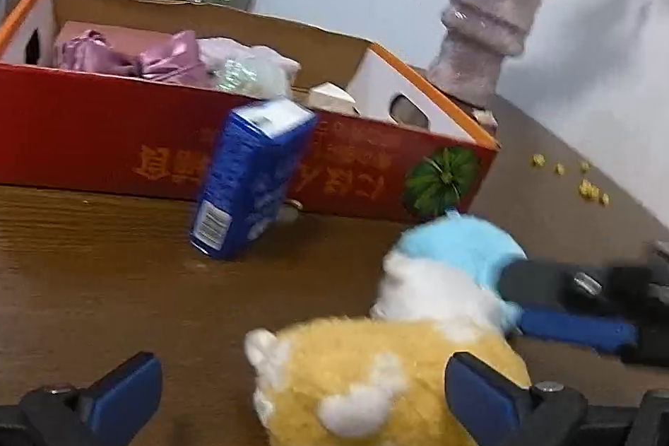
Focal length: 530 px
If a point cloud filter discards everything nearer than a cutoff distance, which of the light blue plush at [457, 243] or the yellow-and-white plush at [365, 408] could survive while the other is cut? The light blue plush.
In a selfie-style mirrored version of this photo, is the red cardboard box at [95, 140] on the left side? No.
Placing a thin print of this photo face up on a lightbox and looking down, which side would the light blue plush at [457, 243] appear on: right or left? Right.
